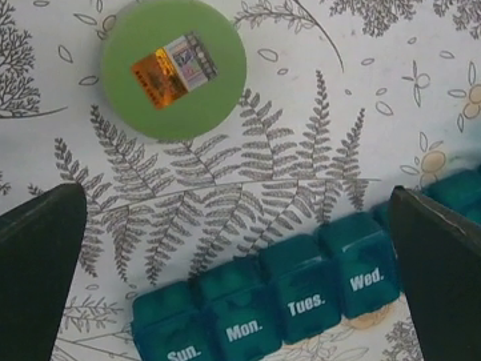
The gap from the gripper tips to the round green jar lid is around 6.0 cm.
